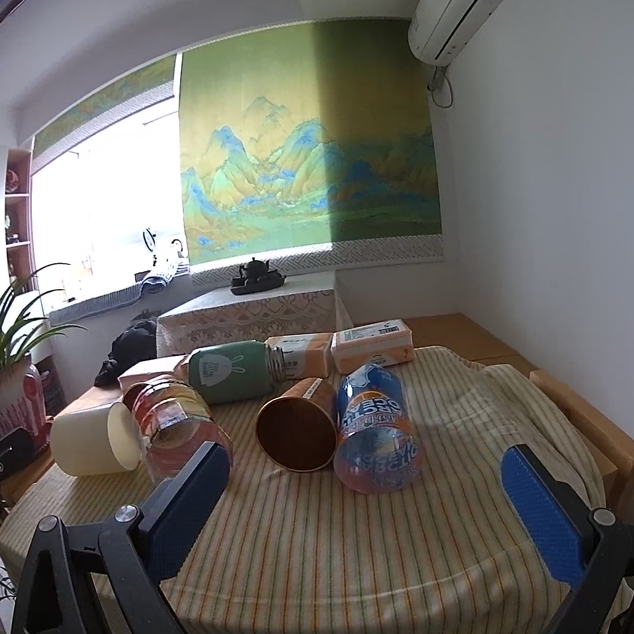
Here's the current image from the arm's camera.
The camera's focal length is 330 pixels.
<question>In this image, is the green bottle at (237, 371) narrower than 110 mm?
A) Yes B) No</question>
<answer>A</answer>
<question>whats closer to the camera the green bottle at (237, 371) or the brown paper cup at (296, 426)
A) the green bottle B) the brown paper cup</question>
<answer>B</answer>
